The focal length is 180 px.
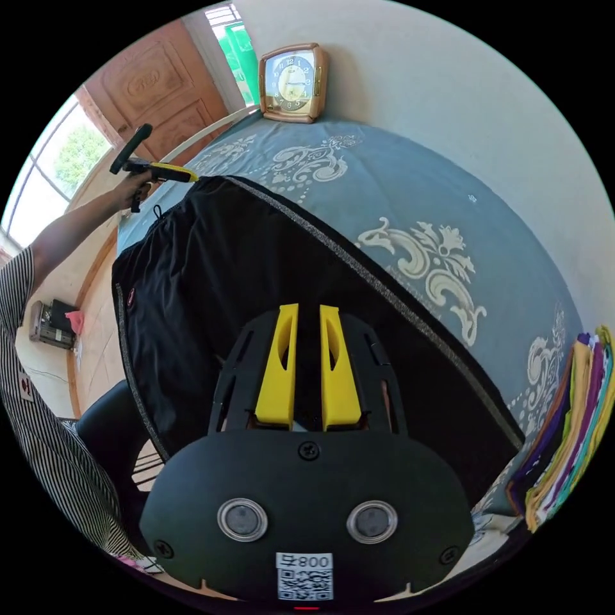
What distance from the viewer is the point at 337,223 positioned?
267 millimetres

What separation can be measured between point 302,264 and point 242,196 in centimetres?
21.9

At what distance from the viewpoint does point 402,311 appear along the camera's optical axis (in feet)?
0.686

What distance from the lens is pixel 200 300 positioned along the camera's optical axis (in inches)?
10.36

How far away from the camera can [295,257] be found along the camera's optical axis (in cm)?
25.5

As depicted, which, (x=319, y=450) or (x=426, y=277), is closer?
(x=319, y=450)

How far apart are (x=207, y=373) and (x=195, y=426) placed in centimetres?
8.4

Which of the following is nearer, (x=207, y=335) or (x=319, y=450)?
(x=319, y=450)

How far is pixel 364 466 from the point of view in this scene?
40mm

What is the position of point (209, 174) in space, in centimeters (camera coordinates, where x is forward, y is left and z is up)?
(40.8, 29.7, 42.5)

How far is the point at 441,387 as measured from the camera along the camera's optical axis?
174 mm

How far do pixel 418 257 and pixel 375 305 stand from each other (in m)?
0.106

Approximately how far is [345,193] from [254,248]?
194 mm

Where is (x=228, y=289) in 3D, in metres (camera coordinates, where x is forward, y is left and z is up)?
(0.259, 0.119, 0.037)

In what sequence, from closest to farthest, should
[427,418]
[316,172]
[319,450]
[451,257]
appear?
1. [319,450]
2. [427,418]
3. [451,257]
4. [316,172]

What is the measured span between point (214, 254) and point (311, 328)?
0.214 meters

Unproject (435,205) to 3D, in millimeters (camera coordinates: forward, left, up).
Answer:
(245, -237, 198)

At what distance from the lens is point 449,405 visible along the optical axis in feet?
0.538

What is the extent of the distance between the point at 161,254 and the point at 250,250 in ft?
0.800

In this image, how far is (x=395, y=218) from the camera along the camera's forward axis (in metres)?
0.251

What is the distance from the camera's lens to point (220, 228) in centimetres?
29.5

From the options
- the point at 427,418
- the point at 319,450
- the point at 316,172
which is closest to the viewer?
the point at 319,450

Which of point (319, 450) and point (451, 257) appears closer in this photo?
point (319, 450)
